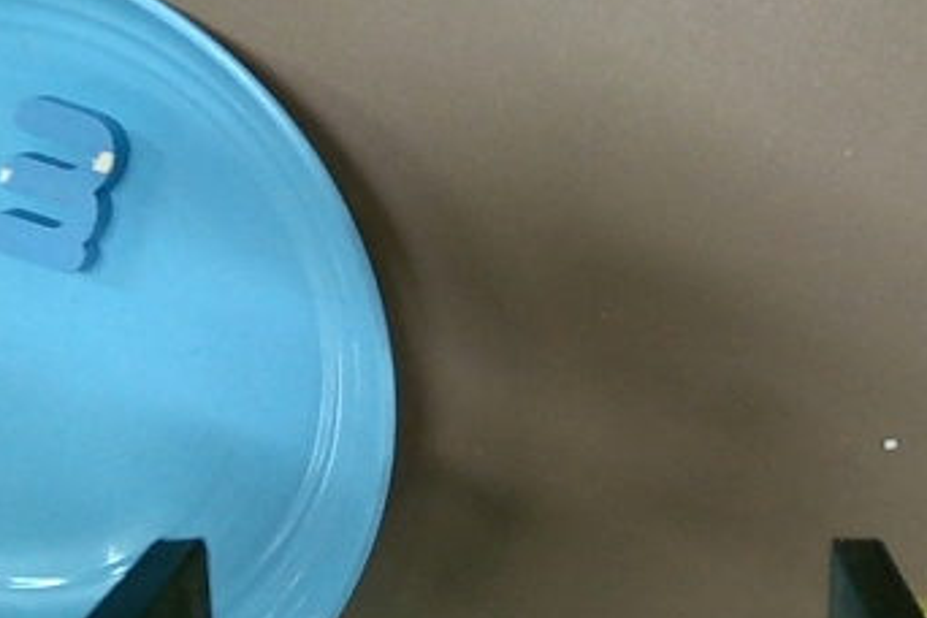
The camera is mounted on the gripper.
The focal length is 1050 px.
(1) Robot, is the blue plate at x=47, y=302 under 110 mm from your finger tips?
Solution: nope
